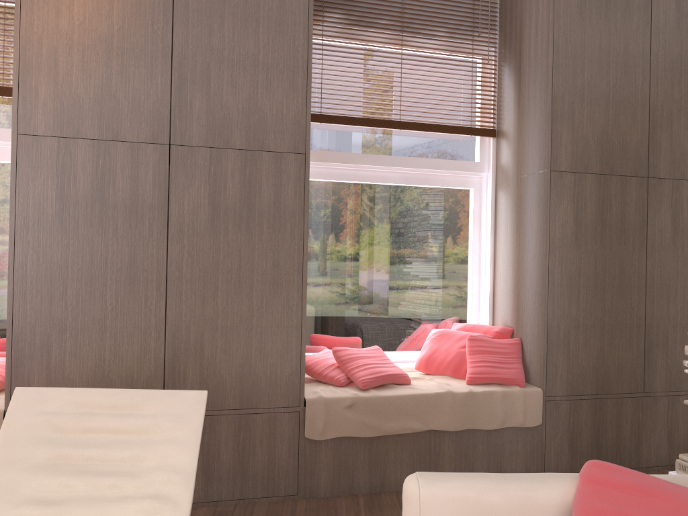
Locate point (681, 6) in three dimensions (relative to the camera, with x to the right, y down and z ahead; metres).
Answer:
(2.10, -1.57, 3.71)

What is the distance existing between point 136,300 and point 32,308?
18.0 inches

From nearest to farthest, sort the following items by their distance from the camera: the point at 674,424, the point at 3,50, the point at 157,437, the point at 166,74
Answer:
the point at 157,437
the point at 166,74
the point at 3,50
the point at 674,424

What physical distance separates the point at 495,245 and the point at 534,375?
93 cm

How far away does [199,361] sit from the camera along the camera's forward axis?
2.97 meters

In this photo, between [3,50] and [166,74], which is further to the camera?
[3,50]

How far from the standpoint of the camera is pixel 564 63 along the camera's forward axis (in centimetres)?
350

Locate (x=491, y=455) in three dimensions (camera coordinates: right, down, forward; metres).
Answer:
(0.84, 1.12, 3.38)

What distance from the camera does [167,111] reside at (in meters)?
2.93

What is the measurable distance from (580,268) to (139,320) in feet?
8.17

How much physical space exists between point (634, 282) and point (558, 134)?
1019 mm

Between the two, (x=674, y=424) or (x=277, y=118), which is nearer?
(x=277, y=118)

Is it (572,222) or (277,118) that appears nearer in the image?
(277,118)

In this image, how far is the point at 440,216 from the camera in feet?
13.4

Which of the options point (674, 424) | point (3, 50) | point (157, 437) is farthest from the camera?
point (674, 424)

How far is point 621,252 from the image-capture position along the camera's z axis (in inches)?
142

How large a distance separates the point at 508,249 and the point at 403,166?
2.86 ft

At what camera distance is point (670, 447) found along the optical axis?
145 inches

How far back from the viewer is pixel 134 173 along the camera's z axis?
114 inches

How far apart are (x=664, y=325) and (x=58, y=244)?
3.47m

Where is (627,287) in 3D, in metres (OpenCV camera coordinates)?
(1.72, 0.18, 3.61)

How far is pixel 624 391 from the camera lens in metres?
3.61

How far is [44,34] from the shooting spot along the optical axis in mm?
2790
